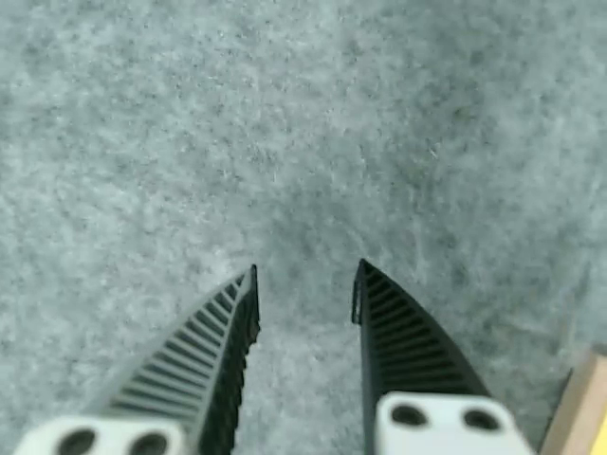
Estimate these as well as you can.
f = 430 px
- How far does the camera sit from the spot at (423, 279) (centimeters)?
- ~14.6 centimeters.
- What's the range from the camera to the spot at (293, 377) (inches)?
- ~5.8 inches.
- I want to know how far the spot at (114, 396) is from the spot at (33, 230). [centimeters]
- ~8.0 centimeters.
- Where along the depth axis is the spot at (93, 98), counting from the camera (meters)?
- ~0.132 meters.
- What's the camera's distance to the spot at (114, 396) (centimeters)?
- ~8.0 centimeters.
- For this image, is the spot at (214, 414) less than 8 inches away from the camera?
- Yes.
